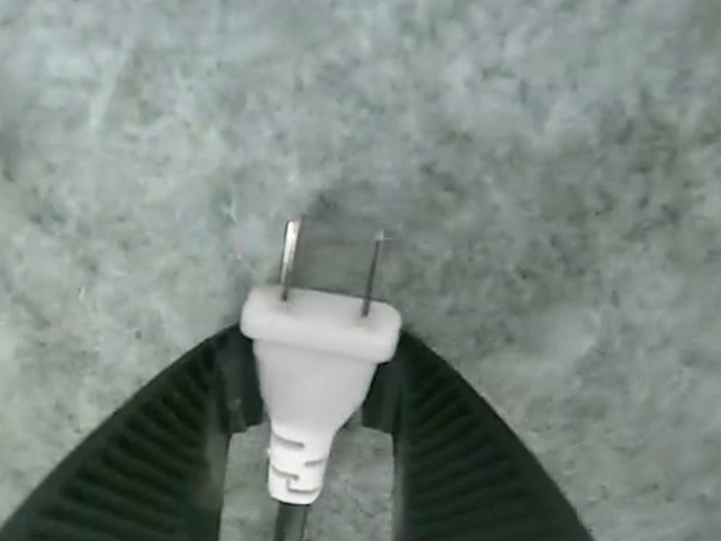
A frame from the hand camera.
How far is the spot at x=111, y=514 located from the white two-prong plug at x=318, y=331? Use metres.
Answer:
0.040 m
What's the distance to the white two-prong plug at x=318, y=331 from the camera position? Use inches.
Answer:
4.4 in
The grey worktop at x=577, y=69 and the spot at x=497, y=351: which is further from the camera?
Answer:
the spot at x=497, y=351
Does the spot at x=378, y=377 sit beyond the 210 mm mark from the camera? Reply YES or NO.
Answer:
NO
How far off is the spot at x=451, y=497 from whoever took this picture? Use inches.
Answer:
3.6 in
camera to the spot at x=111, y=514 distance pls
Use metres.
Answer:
0.084 m
